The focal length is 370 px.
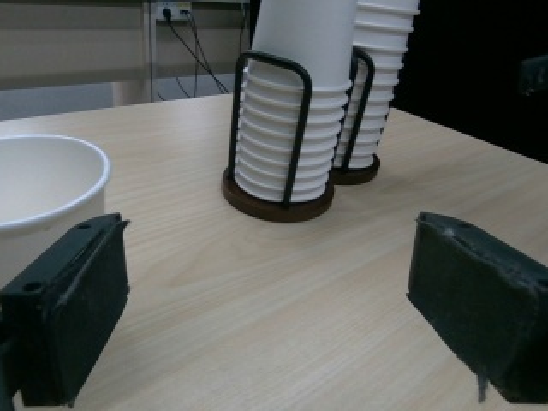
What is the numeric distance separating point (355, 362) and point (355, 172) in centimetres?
22.0

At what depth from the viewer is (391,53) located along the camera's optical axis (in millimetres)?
335

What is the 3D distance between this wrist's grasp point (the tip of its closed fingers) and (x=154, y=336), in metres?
0.132

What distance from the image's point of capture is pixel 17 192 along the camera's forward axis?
196 mm

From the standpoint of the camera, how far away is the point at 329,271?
0.275 meters

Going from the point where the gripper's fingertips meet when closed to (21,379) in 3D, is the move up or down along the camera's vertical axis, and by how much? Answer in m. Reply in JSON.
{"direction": "down", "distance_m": 0.023}

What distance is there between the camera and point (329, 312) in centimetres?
24.3

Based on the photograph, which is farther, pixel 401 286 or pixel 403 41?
pixel 403 41

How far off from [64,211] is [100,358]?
92 millimetres

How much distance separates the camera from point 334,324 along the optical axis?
0.769 feet

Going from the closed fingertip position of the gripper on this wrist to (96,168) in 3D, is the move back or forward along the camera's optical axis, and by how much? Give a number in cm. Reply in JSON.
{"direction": "forward", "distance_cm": 7.2}

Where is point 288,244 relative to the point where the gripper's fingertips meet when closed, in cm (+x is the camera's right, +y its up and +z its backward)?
(1.2, -2.3, -18.1)

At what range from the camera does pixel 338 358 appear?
214 mm

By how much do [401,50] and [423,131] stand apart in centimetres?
24.2

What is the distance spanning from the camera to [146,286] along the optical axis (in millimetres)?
235

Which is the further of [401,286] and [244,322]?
[401,286]

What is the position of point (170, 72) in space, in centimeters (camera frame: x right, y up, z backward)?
(-44.7, 57.2, -156.7)

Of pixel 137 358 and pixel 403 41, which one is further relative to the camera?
pixel 403 41

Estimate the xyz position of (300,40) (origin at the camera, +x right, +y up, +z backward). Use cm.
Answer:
(1.8, 11.4, -25.8)

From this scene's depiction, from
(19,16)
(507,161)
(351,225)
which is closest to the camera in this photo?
(351,225)

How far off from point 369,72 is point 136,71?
141.4 centimetres

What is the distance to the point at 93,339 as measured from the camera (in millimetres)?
76

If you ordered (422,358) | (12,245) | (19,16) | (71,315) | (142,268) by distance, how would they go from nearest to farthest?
1. (71,315)
2. (12,245)
3. (422,358)
4. (142,268)
5. (19,16)

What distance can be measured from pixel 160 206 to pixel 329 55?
7.05 inches

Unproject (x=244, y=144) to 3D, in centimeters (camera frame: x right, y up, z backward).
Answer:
(-2.6, 5.1, -31.3)

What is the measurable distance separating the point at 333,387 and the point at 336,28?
0.227 metres

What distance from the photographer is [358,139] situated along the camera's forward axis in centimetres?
37.4
